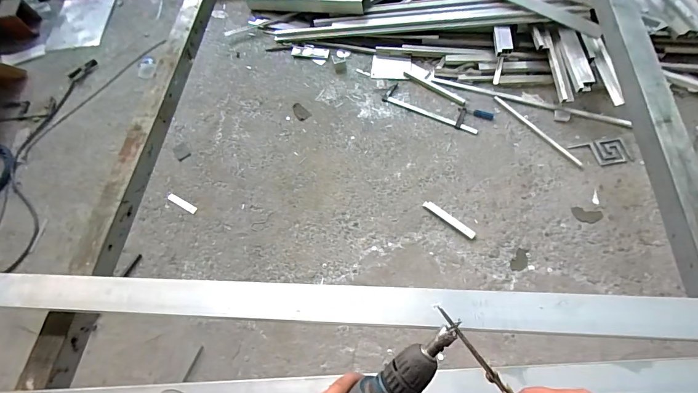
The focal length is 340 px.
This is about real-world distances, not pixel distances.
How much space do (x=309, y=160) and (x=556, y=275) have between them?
1.086m

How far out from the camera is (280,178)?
5.014 ft

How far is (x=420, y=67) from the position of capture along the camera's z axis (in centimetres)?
183.0

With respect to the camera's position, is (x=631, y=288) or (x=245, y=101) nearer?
(x=631, y=288)

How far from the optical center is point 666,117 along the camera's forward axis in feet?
3.413

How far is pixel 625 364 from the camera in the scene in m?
0.711

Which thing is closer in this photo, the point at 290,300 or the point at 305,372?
the point at 290,300

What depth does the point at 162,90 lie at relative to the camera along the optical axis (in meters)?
1.245

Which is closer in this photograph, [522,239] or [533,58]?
[522,239]

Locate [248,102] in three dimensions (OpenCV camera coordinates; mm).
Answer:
(-527, -492, 1806)

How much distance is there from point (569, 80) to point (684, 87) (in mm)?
690

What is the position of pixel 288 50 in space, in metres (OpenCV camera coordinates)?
(-0.346, -0.842, 1.986)

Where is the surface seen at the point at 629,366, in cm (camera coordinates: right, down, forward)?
(57.7, 34.9, 70.7)

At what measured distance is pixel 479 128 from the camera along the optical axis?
160.4cm

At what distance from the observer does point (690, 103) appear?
1653 millimetres

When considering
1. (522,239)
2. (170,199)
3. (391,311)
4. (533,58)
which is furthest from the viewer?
(533,58)

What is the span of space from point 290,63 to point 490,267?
4.859 ft

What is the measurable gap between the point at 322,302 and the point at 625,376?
644 millimetres

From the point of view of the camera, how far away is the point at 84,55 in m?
2.000

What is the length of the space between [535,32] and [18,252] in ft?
8.644

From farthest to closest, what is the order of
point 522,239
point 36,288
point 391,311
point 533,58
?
point 533,58 > point 522,239 > point 36,288 > point 391,311

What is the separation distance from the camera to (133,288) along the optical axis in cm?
84.5

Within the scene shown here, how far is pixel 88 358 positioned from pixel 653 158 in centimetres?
198.4
